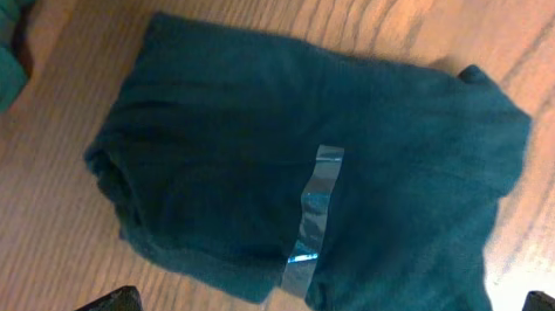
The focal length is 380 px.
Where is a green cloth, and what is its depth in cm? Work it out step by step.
Position in the image: (237, 96)
Opposite edges: (87, 163), (489, 231)
Span in the image = √((489 − 87)² + (231 − 163)²) = 408 px
Physical span ≈ 17.0 cm
Distance from the camera = focal length × physical span ÷ span in the image = 380 × 17.0 ÷ 408 = 15.8 cm
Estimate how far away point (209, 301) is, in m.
0.195
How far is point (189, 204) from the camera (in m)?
0.158
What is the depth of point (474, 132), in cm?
15.6
